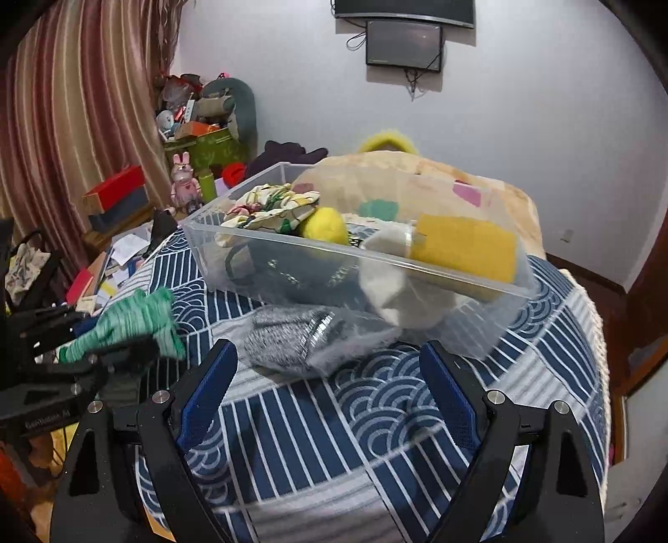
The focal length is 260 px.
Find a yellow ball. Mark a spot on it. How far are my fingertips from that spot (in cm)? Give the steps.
Where the fingertips would meet: at (329, 348), depth ≈ 12.9 cm
Yellow ball: at (325, 225), depth ≈ 19.9 cm
Forward = object depth - fingertip depth = 19.9 - 12.9 = 7.0 cm
Right of the fingertips ≈ -0.2 cm
Down from the fingertips ≈ -7.7 cm
Straight-line distance = √(forward² + right² + down²) = √(7.0² + (-0.2)² + (-7.7)²) = 10.4 cm
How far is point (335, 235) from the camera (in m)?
0.201
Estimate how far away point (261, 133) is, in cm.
153.8
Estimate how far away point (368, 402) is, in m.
0.145
